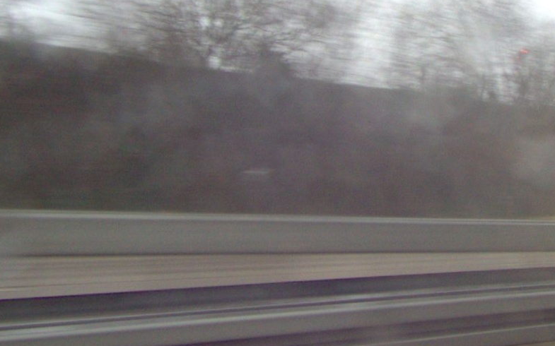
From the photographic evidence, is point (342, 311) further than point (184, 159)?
No

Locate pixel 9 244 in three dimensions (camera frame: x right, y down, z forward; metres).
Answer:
(-1.15, 0.30, 3.09)

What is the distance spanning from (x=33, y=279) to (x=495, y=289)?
2579mm

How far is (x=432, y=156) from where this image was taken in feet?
92.8

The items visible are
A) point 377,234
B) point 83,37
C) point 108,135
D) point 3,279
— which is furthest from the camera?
point 108,135

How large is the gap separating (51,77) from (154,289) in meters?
20.7

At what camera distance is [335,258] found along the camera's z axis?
3932mm

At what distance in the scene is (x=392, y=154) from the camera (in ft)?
91.9

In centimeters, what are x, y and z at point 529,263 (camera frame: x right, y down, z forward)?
(197, 68, 530)

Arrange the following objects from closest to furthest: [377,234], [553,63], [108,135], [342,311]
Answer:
1. [342,311]
2. [377,234]
3. [108,135]
4. [553,63]

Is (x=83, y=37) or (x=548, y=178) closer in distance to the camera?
(x=83, y=37)

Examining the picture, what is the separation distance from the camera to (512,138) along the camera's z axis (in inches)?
1187

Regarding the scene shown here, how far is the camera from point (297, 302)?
3962 millimetres

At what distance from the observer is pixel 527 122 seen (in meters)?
31.2

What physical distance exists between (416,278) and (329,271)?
1.81 ft

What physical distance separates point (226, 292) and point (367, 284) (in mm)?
1156

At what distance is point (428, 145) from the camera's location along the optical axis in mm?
27444

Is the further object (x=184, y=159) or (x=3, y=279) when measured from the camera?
(x=184, y=159)

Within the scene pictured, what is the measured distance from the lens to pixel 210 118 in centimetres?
2612

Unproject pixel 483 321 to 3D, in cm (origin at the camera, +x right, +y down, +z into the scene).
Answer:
(123, 85, 405)

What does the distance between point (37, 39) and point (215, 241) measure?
21456mm

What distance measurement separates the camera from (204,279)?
3.68m

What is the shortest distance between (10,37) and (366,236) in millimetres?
21107
